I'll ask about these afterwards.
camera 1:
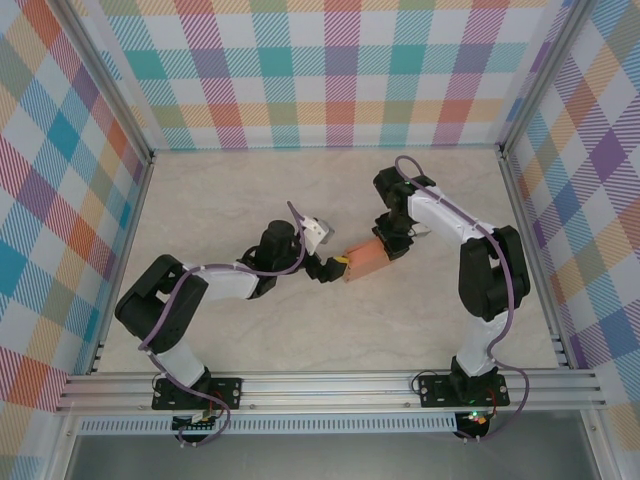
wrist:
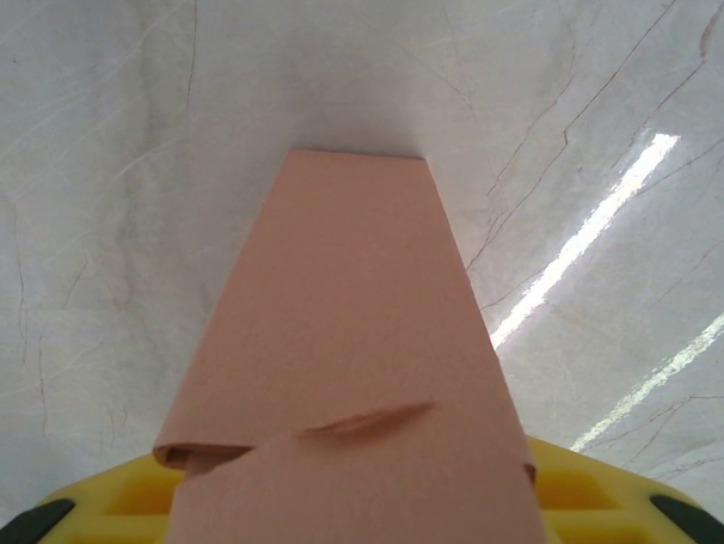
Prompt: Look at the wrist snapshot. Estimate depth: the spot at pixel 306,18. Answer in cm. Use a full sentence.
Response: The spot at pixel 306,18 sits 12 centimeters from the camera.

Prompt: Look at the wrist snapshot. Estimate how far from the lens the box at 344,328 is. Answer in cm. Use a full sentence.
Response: From where the picture was taken, the box at 344,328 is about 7 centimeters away.

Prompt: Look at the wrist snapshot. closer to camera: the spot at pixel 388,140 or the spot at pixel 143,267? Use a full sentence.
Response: Of the spot at pixel 388,140 and the spot at pixel 143,267, the shallower in depth is the spot at pixel 388,140.

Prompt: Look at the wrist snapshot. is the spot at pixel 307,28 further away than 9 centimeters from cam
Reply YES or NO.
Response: YES

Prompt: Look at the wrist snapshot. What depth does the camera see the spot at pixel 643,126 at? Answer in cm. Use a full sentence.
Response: The depth of the spot at pixel 643,126 is 13 centimeters.

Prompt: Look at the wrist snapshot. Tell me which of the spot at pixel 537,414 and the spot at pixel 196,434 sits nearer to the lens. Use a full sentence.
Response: Between the spot at pixel 537,414 and the spot at pixel 196,434, the one more in the foreground is the spot at pixel 196,434.

